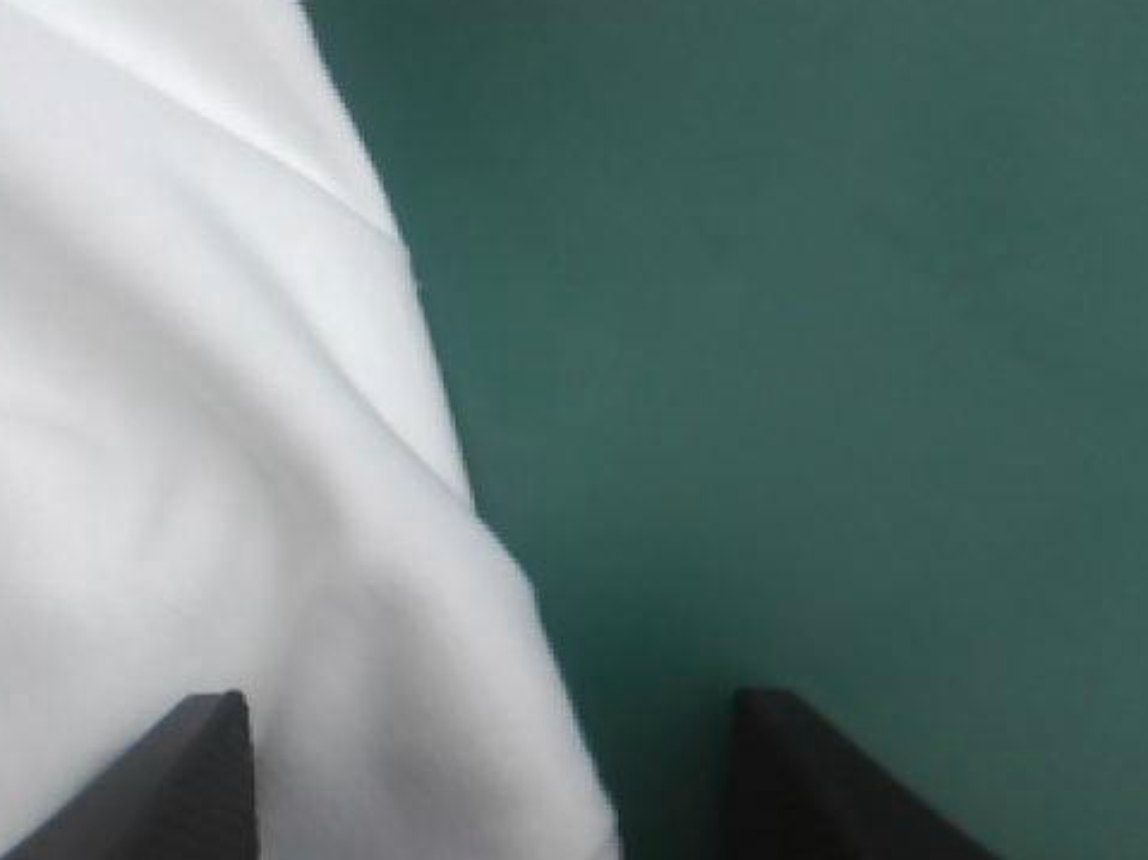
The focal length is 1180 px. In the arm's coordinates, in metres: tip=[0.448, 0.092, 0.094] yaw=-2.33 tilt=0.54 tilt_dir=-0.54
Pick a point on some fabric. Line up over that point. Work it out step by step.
Fabric: pixel (77, 437)
Where the gripper would land: (481, 775)
Error right in the picture ≈ -0.047 m
Error up in the picture ≈ 0.037 m
Picture right, in the arm's axes = (cos(yaw), sin(yaw)) = (cos(-2.33), sin(-2.33)) = (-0.688, -0.725)
Picture up, in the arm's axes = (-sin(yaw), cos(yaw)) = (0.725, -0.688)
Move = error right × picture right + error up × picture up = -0.047 × (-0.688, -0.725) + 0.037 × (0.725, -0.688) = (0.059, 0.009) m
Goal = tip + move = (0.448, 0.092) + (0.059, 0.009) = (0.507, 0.101) m
Distance to move = √(0.059² + 0.009²) = 0.060 m
Already lined up (within 0.02 m)? 0.060 ≥ 0.02, so no
